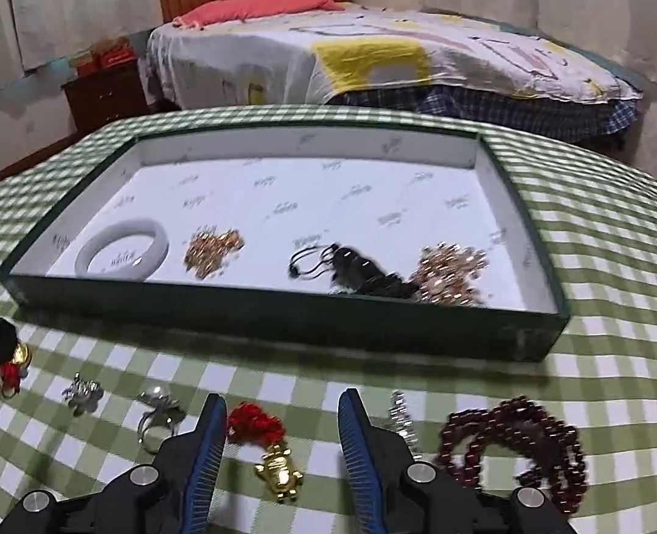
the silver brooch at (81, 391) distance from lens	5.7 inches.
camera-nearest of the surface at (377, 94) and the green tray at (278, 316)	The green tray at (278, 316).
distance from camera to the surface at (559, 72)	33.5 inches.
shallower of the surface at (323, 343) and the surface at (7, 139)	The surface at (323, 343).
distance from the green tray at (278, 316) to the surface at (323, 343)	1.0 inches.
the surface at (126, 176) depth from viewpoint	12.6 inches.
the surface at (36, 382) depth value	6.0 inches.
